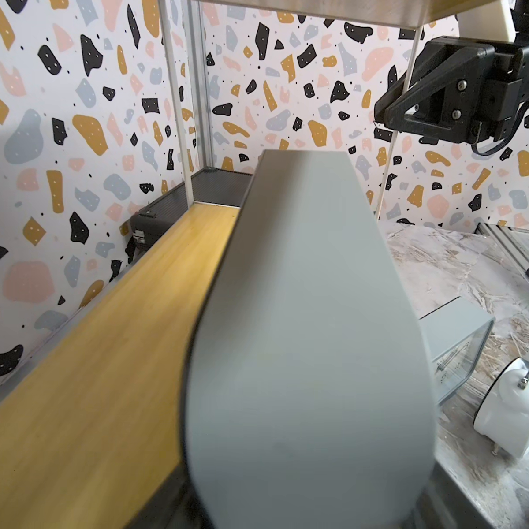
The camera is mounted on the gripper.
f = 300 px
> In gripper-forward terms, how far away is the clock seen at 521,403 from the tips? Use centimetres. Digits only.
12.2
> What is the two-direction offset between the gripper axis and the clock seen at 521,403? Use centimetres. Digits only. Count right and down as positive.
18.7, 12.3
